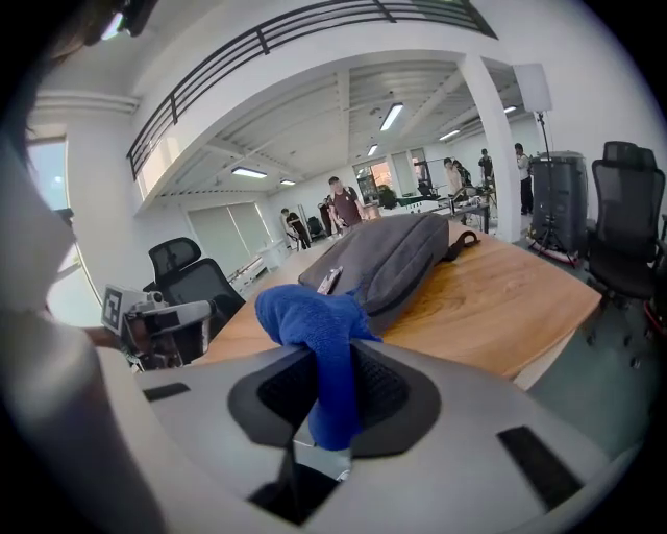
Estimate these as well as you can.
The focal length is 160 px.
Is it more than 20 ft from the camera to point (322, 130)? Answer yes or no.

No.

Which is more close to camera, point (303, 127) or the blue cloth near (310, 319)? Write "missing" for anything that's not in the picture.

The blue cloth near (310, 319).

